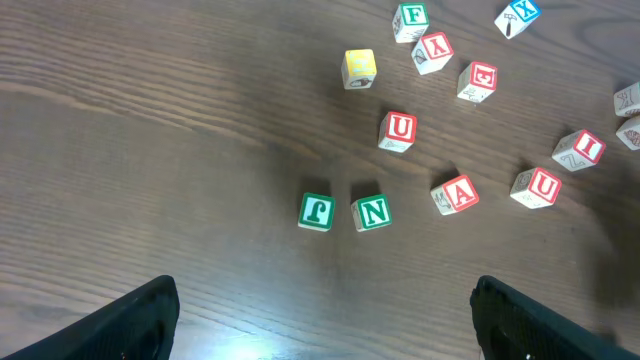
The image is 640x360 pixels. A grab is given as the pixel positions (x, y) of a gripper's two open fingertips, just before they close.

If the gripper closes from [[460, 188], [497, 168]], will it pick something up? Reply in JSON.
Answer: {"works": false, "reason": "finger_hits_object"}

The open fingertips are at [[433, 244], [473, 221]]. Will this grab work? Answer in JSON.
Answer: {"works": false, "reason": "misses"}

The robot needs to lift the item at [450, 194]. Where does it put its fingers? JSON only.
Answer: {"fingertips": [[421, 177], [476, 216]]}

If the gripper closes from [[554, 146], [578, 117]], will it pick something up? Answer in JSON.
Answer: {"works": false, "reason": "finger_hits_object"}

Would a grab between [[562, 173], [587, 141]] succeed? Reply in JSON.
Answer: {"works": true}

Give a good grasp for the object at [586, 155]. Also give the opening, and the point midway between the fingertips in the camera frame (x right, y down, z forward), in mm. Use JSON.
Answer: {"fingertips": [[558, 174], [576, 129]], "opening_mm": 65, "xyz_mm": [284, -34, 371]}

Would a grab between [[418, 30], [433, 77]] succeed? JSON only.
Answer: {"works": false, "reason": "blocked"}

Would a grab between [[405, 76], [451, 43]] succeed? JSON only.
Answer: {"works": true}

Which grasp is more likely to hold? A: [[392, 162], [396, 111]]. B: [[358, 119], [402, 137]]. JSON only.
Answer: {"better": "A", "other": "finger_hits_object"}

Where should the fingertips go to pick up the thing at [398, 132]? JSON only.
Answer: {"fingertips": [[369, 132], [417, 140]]}

